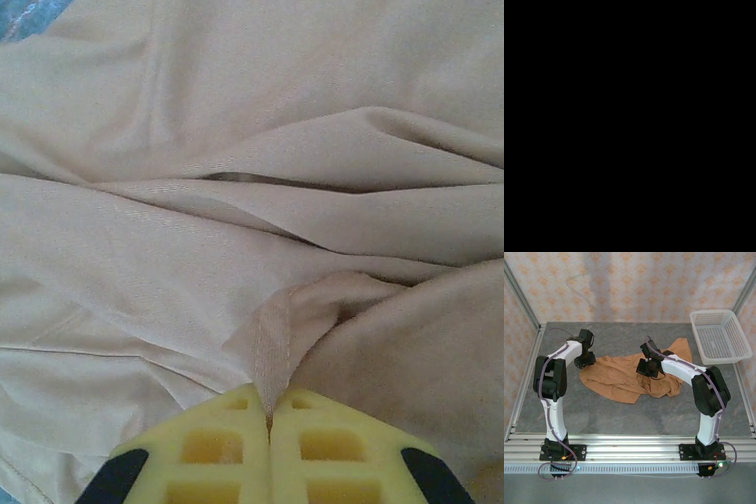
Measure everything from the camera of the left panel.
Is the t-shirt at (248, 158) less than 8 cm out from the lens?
No
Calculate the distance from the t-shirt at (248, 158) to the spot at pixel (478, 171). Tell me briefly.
Just about 8 cm.
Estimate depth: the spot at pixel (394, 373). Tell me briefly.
14 cm, roughly.
